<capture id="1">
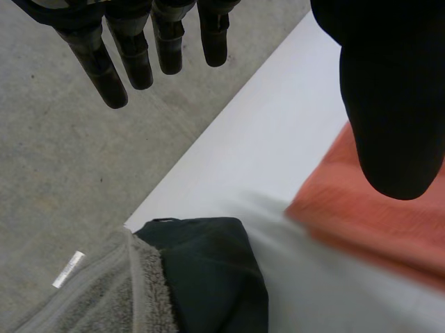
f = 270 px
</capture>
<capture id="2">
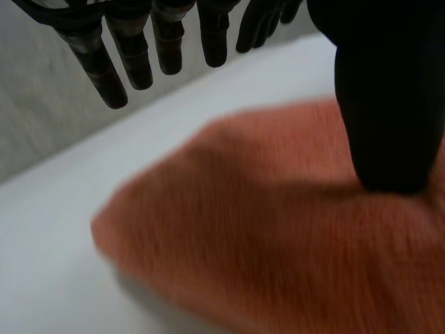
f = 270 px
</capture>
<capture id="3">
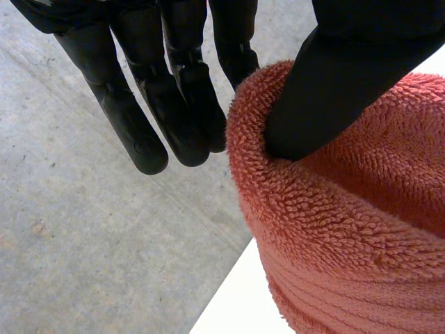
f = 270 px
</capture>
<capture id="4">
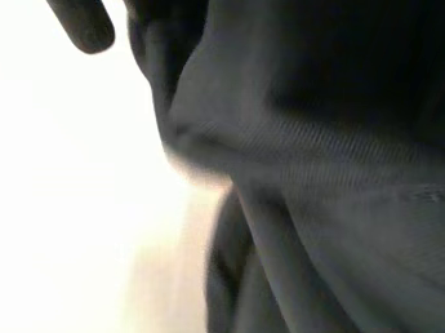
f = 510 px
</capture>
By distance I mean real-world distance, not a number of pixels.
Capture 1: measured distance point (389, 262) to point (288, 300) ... 7.9 cm
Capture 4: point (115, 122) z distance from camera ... 43.2 cm
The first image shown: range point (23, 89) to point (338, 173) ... 55.1 cm
